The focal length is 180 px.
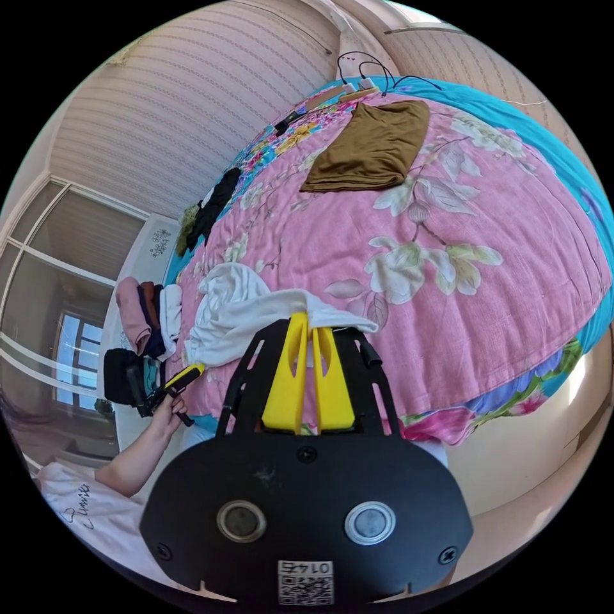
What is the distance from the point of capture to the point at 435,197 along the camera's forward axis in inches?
6.11

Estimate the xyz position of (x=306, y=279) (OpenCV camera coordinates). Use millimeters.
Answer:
(-2, -48, 250)

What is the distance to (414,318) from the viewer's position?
0.16 metres

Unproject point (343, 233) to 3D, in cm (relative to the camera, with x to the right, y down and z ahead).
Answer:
(4.9, -11.0, 22.9)

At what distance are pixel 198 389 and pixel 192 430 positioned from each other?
225 mm

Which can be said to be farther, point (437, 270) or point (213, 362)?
point (213, 362)

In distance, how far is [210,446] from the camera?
43 mm

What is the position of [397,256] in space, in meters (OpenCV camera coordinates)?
(0.101, -0.063, 0.181)

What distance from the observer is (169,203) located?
1258 mm

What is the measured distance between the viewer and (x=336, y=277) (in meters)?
0.22

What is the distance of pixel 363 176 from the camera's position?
23.3cm

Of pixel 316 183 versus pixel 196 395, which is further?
pixel 196 395

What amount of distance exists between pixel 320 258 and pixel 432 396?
21.4 cm

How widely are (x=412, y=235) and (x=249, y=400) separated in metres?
0.22

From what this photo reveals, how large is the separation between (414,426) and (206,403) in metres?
0.44

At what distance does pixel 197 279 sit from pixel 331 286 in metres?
0.62

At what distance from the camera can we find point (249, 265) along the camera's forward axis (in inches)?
14.47

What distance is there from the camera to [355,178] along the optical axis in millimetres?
241

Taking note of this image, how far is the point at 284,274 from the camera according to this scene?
27.9 cm

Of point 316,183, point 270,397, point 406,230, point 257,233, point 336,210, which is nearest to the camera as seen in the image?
point 270,397

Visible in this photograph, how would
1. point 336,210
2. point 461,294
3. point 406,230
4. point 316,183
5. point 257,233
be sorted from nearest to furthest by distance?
point 461,294 < point 406,230 < point 336,210 < point 316,183 < point 257,233

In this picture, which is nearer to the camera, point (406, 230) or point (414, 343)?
point (414, 343)

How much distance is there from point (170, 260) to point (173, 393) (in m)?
1.53
